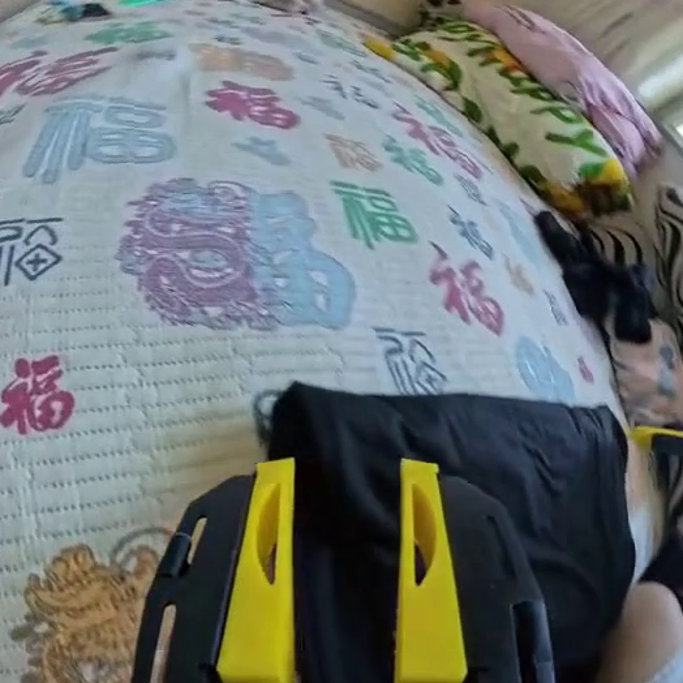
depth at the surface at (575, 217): 121.0 cm
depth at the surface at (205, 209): 34.6 cm
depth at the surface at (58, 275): 24.3 cm
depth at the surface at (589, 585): 33.6 cm
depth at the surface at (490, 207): 72.1 cm
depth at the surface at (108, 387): 22.4 cm
